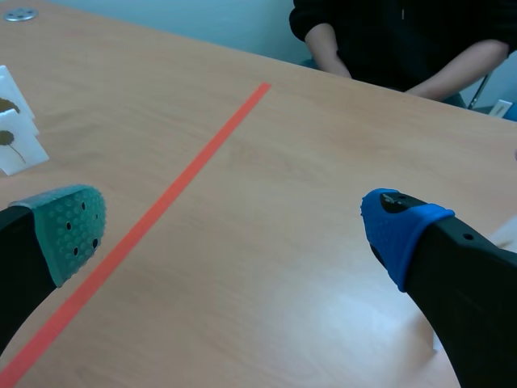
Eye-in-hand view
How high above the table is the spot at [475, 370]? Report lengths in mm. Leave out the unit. 248
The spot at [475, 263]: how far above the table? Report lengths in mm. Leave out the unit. 266
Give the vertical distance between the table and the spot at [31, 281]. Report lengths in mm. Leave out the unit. 250
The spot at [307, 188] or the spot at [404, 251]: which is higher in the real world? spot at [404, 251]
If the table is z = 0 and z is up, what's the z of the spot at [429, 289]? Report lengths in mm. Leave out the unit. 246
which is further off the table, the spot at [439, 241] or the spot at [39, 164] spot at [439, 241]
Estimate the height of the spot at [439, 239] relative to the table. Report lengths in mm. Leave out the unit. 259
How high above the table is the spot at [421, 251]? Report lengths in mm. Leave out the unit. 250
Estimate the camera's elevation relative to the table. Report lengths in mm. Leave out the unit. 332
